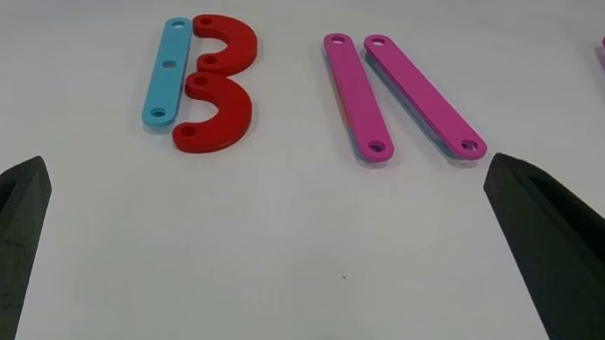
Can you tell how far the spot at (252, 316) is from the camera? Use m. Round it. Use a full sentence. From where the picture was taken, the spot at (252, 316) is about 0.25 m away.
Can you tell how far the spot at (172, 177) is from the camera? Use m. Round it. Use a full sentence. From where the picture was taken, the spot at (172, 177) is about 0.30 m away.
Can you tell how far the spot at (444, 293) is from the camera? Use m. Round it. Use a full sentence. From where the picture was taken, the spot at (444, 293) is about 0.27 m away.
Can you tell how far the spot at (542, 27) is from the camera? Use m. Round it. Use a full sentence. From where the picture was taken, the spot at (542, 27) is about 0.43 m away.
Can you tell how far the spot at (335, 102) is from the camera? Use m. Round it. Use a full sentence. From where the picture was taken, the spot at (335, 102) is about 0.36 m away.
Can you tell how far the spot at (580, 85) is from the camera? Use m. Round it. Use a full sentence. From where the picture was taken, the spot at (580, 85) is about 0.39 m away.
